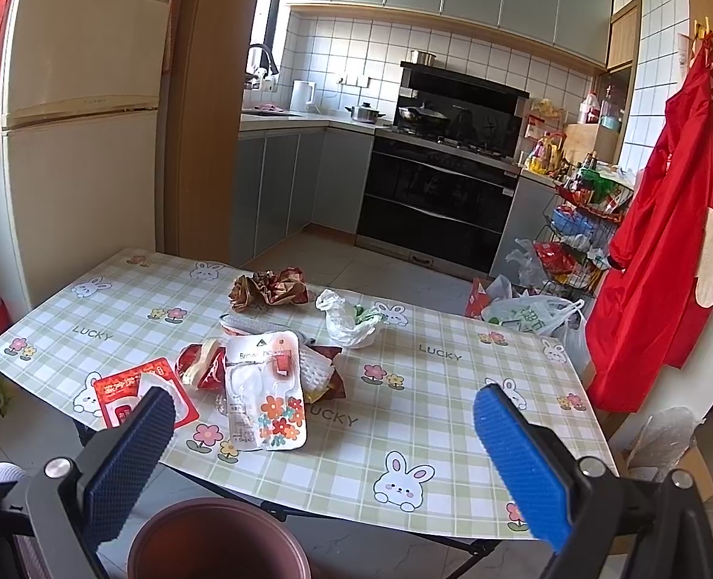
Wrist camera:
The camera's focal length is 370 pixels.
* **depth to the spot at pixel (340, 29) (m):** 2.4
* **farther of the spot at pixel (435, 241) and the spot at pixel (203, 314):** spot at pixel (435, 241)
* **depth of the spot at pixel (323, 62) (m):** 2.5
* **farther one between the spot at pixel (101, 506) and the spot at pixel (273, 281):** spot at pixel (273, 281)
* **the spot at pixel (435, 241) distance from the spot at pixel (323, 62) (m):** 1.7
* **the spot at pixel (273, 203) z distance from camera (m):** 1.9
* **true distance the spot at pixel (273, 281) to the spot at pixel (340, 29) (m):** 2.5
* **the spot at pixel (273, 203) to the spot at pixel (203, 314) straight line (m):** 1.3
